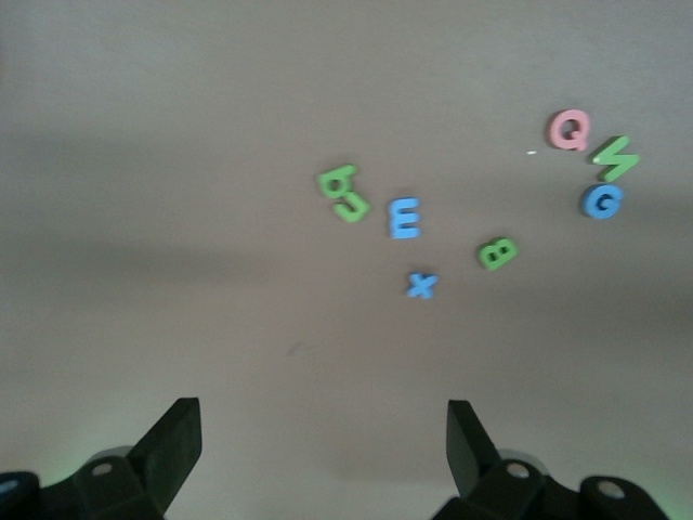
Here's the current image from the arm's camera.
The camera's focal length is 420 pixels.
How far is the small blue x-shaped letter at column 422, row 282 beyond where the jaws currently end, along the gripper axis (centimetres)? 24.1 cm.
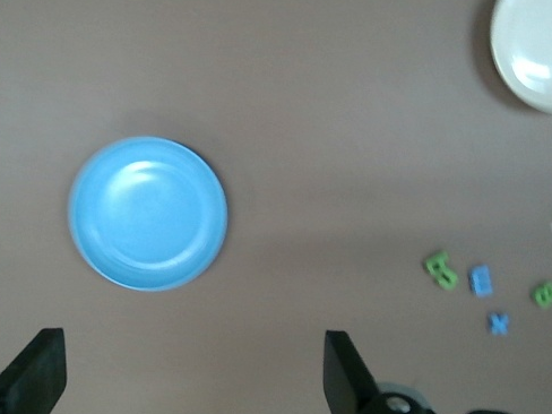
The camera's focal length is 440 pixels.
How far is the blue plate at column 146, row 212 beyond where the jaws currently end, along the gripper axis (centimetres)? 42.4 cm.
